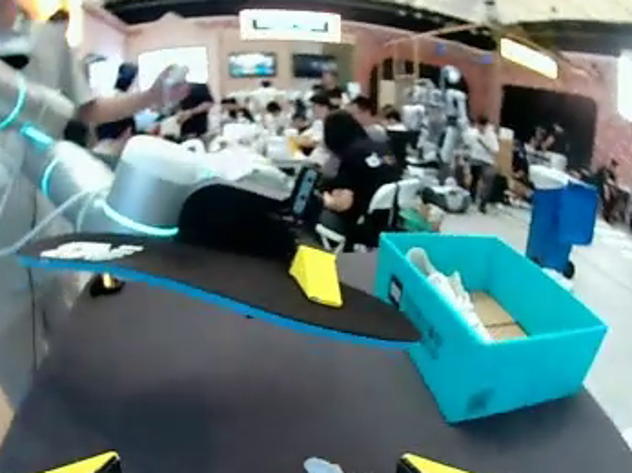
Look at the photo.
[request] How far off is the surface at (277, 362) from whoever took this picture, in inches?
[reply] Around 22.8 inches.
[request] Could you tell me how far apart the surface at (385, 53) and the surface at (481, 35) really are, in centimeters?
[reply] It comes to 200.2 centimeters.
